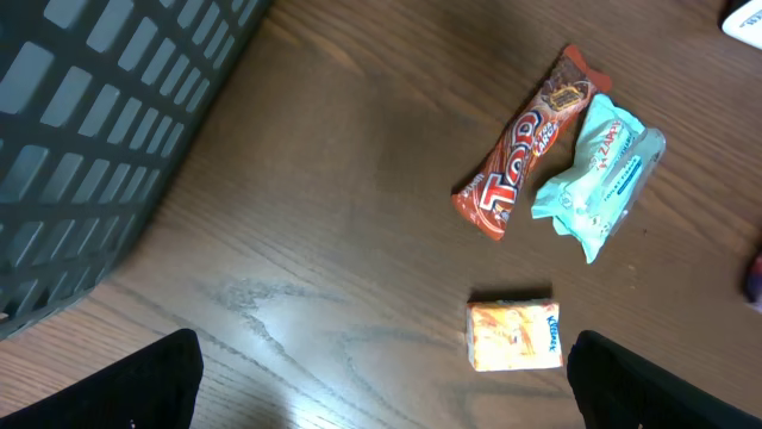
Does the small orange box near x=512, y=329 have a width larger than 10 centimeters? No
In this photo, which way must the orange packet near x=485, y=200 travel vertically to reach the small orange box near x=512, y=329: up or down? Down
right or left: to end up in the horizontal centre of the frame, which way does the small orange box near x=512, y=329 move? Left
